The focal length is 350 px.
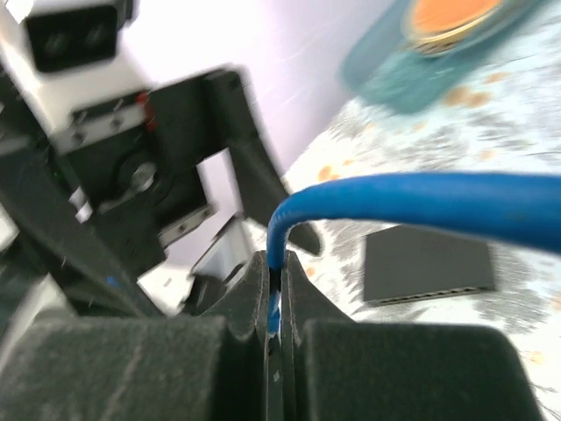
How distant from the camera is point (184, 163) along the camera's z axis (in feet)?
0.697

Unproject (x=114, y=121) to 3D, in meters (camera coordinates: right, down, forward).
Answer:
(-0.091, -0.051, 0.187)

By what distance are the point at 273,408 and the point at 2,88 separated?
0.497 metres

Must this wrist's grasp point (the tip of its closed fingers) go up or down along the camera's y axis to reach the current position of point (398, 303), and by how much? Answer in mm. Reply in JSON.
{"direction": "down", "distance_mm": 93}

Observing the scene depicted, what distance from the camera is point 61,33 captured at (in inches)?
5.96

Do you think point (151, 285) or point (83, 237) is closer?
point (83, 237)

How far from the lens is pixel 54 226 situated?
0.490ft

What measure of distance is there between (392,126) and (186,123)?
0.483 metres

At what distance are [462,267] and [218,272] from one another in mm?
579

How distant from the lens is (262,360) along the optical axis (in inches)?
2.43

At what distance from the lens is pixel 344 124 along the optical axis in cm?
72.1

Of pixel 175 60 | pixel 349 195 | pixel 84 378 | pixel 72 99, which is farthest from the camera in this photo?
pixel 175 60

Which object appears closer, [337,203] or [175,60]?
[337,203]

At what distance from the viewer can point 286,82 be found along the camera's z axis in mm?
743

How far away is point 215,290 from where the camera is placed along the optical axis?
57.1cm

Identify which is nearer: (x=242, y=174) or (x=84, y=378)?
(x=84, y=378)

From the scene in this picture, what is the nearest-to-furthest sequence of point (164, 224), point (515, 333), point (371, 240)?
point (164, 224), point (515, 333), point (371, 240)

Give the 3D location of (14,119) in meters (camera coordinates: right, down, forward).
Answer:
(-0.151, -0.053, 0.192)

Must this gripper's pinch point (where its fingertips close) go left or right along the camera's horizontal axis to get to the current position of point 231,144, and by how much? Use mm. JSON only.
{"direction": "left", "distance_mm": 29}

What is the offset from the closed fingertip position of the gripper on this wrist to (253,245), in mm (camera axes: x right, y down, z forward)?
(-59, 49, 617)

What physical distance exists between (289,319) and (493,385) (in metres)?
0.051

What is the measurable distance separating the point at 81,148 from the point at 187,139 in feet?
0.187

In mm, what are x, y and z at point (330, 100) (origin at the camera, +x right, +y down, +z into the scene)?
(114, -260, 786)

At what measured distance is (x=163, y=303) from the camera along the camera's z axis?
0.525m

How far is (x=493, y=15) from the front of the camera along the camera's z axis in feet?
1.569

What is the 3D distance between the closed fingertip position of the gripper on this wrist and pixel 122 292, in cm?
7.1

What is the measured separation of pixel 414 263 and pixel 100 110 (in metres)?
0.369
